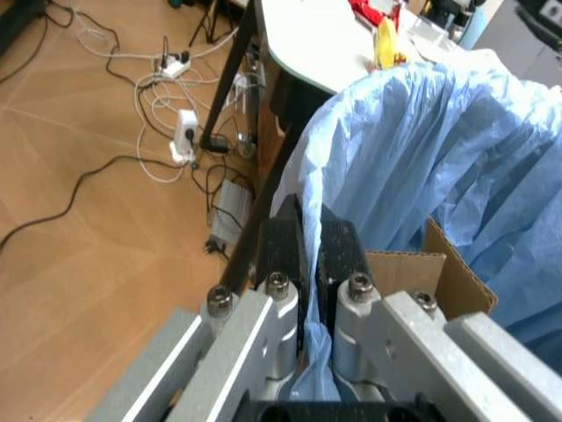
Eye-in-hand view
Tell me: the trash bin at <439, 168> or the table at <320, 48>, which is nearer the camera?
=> Pretty sure it's the trash bin.
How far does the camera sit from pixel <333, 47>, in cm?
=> It's 33.0 centimeters away.
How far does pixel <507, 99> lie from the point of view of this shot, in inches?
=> Looks like 6.4 inches.
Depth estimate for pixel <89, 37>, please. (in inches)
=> The camera is 55.7 inches from pixel <89, 37>.
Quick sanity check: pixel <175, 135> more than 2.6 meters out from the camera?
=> no
